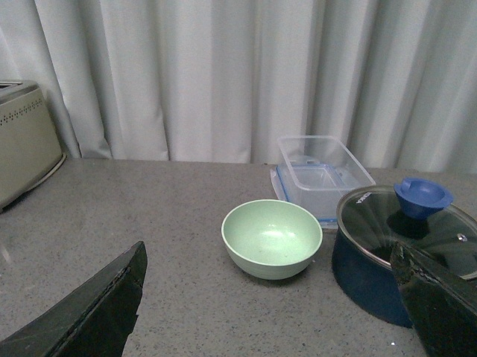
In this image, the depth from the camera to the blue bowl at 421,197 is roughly 33.0 centimeters.
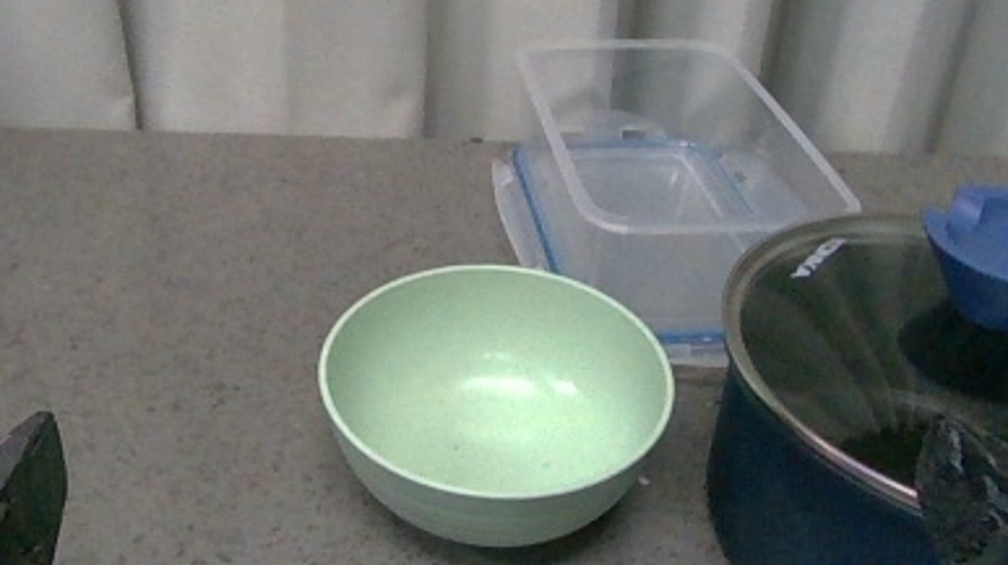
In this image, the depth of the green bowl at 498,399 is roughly 45.0 centimeters.
